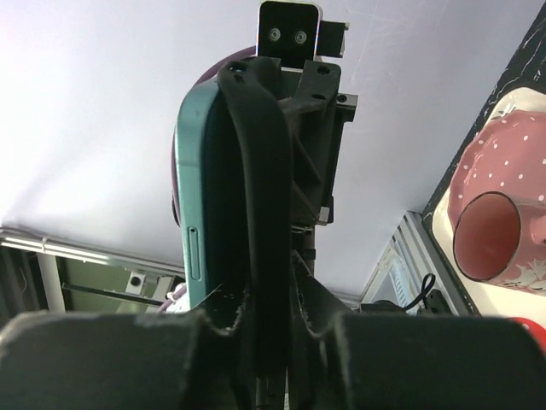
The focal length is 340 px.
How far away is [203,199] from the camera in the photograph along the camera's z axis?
0.10 m

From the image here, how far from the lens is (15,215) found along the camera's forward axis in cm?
78.4

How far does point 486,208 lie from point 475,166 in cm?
21.9

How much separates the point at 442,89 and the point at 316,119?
50.6cm

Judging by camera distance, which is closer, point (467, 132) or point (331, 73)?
point (331, 73)

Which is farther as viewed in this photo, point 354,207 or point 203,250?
point 354,207

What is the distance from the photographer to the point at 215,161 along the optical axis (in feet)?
0.33

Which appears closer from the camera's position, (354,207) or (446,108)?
(446,108)

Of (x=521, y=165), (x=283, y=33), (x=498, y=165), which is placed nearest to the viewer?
(x=283, y=33)

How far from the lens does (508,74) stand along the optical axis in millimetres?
503

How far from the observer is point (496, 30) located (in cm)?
51.7

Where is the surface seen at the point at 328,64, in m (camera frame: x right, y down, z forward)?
(0.032, -0.088, 0.204)

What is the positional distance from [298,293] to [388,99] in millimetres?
581

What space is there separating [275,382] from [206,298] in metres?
0.04

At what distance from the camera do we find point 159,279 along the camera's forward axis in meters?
0.84

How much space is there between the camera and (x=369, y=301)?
2.654 ft

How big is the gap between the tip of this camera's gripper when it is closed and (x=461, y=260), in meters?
0.27

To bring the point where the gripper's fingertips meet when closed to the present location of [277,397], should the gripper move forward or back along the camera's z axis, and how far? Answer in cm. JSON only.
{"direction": "back", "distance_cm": 4.1}

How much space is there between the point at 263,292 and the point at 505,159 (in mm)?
481

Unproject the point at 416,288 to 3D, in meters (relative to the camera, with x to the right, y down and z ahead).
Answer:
(0.261, 0.148, 0.617)

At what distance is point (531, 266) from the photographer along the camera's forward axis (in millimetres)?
275

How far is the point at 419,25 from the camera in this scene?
20.67 inches

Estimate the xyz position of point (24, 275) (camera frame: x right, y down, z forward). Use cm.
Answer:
(-66.5, 17.6, 87.1)

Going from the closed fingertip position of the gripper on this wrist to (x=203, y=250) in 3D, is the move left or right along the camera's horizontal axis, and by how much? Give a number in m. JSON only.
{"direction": "left", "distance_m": 0.022}

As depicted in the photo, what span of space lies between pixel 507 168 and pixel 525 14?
24.6 centimetres

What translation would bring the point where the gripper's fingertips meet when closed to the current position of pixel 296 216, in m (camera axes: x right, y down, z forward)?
(0.012, -0.016, 0.015)

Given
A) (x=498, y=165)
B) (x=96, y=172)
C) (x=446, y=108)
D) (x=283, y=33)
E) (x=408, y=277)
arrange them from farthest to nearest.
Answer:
(x=96, y=172) → (x=408, y=277) → (x=446, y=108) → (x=498, y=165) → (x=283, y=33)
